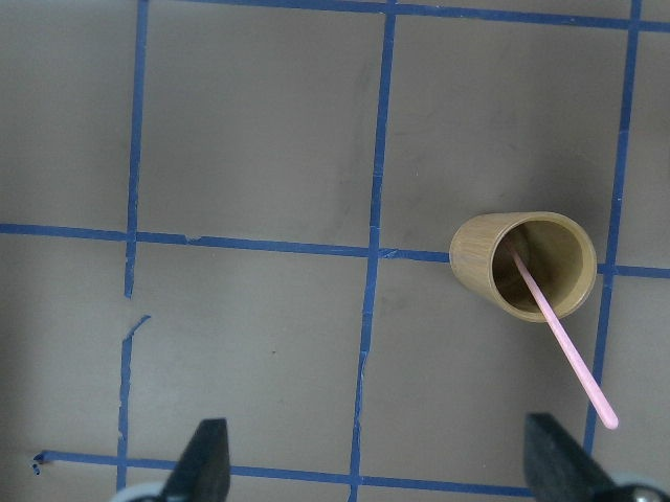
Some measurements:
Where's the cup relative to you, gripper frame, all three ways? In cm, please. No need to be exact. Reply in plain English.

The move is 17 cm right, 3 cm up and 26 cm forward.

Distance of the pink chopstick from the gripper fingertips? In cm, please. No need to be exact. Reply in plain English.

approx 20 cm

